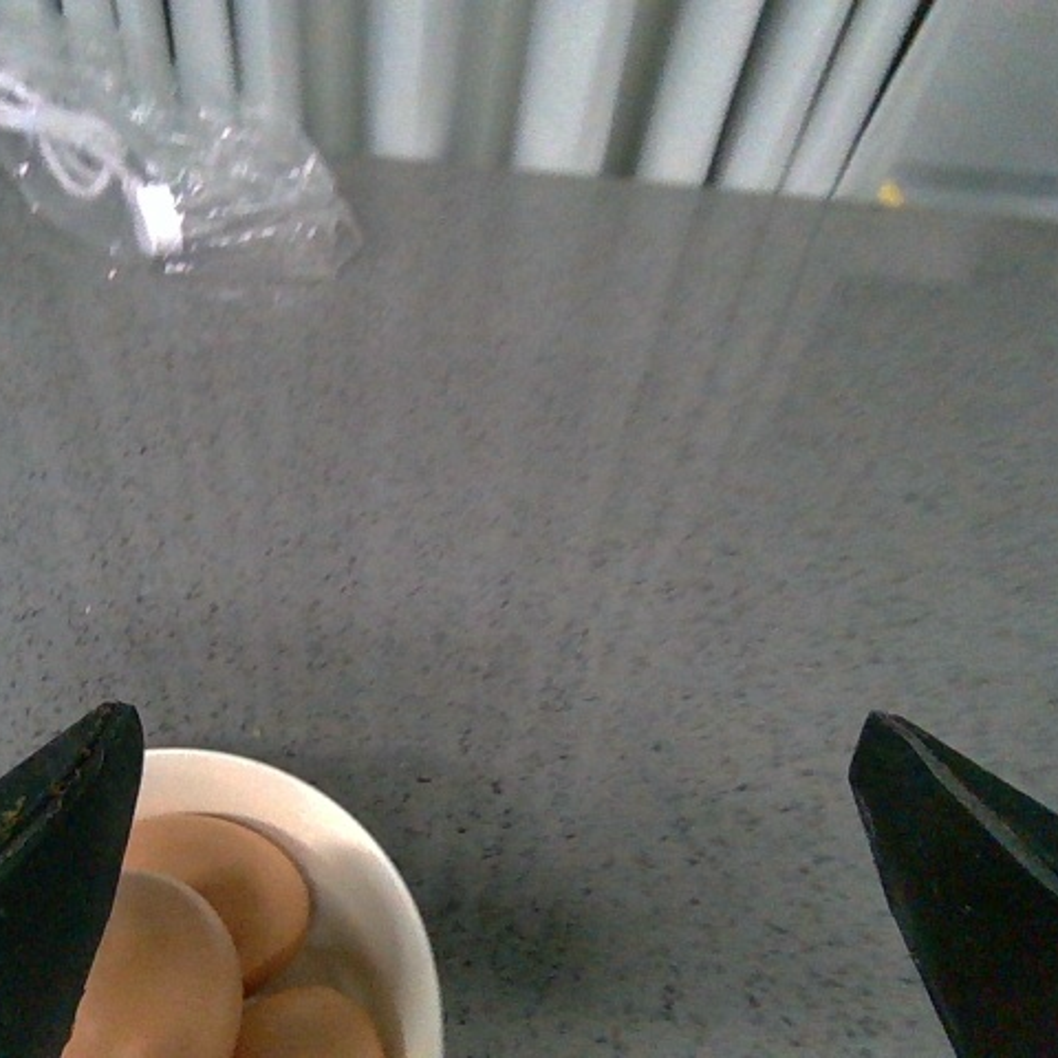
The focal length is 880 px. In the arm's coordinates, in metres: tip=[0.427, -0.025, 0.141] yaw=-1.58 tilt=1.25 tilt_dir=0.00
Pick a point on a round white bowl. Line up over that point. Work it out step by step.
Round white bowl: at (364, 948)
Spot straight below the gripper: (461, 1020)
Gap right in the image ≈ -0.020 m
Gap up in the image ≈ 0.006 m
Image right, in the arm's axes = (cos(yaw), sin(yaw)) = (cos(-1.58), sin(-1.58)) = (-0.009, -1.000)
Image up, in the arm's axes = (-sin(yaw), cos(yaw)) = (1.000, -0.009)
Move = gap right * image right + gap up * image up = -0.020 * (-0.009, -1.000) + 0.006 * (1.000, -0.009) = (0.006, 0.020) m
Target = tip + move = (0.427, -0.025) + (0.006, 0.020) = (0.433, -0.005) m
Length of the move = sqrt(0.006^2 + 0.020^2) = 0.021 m
Lined up already (within 0.02 m)? 0.021 >= 0.02, so no
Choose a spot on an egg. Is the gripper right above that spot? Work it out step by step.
Egg: at (232, 865)
Spot straight below the gripper: (461, 1020)
Gap right in the image ≈ -0.046 m
Gap up in the image ≈ 0.019 m
Image right, in the arm's axes = (cos(yaw), sin(yaw)) = (cos(-1.58), sin(-1.58)) = (-0.009, -1.000)
Image up, in the arm's axes = (-sin(yaw), cos(yaw)) = (1.000, -0.009)
Move = gap right * image right + gap up * image up = -0.046 * (-0.009, -1.000) + 0.019 * (1.000, -0.009) = (0.019, 0.046) m
Target = tip + move = (0.427, -0.025) + (0.019, 0.046) = (0.446, 0.021) m
Length of the move = sqrt(0.019^2 + 0.046^2) = 0.050 m
Lined up (within 0.02 m)? 0.050 >= 0.02, so no
